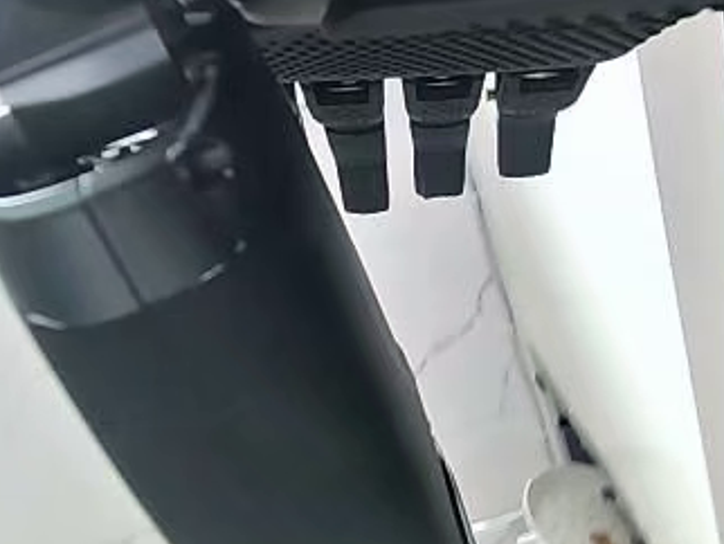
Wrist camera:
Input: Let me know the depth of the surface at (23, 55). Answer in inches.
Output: 2.2 inches
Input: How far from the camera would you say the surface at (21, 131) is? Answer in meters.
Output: 0.059 meters
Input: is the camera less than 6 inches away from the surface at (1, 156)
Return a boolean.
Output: True
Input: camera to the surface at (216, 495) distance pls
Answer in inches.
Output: 2.8 inches
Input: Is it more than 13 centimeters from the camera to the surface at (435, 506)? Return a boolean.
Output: False
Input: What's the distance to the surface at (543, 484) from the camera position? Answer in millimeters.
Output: 732 millimeters
